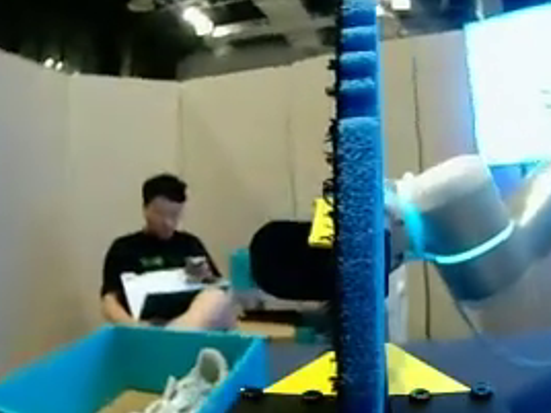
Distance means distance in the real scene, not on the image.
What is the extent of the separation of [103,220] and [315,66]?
1.551m

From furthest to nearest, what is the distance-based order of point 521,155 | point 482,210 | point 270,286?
point 521,155 → point 482,210 → point 270,286

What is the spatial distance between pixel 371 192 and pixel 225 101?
2.755 metres

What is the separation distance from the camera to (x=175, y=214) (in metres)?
1.906

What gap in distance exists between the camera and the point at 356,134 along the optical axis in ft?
0.252

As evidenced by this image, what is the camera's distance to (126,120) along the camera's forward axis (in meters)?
2.595

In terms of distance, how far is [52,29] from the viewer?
5.038m

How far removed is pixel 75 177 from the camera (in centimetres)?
236.3

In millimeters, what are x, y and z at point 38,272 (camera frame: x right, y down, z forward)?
(-1294, 359, 2077)

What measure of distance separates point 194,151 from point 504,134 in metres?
1.941

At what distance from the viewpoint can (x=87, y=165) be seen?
2.415 meters

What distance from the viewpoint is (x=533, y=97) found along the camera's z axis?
1.463 m

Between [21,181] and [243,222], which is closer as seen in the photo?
[21,181]

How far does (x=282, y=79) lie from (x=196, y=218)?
1.052 metres

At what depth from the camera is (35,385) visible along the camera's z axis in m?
0.534

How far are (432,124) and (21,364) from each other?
2.506m

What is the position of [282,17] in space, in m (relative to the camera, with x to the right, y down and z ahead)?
(0.023, -2.851, 6.185)

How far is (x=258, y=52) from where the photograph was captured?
6.808m

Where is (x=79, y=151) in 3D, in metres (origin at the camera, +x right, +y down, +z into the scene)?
(-1.172, -0.302, 2.372)

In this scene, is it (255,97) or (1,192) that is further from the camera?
(255,97)

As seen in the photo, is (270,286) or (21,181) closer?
(270,286)

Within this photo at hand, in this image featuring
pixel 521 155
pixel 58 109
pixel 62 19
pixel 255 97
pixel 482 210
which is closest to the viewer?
pixel 482 210

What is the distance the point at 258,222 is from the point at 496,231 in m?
2.205
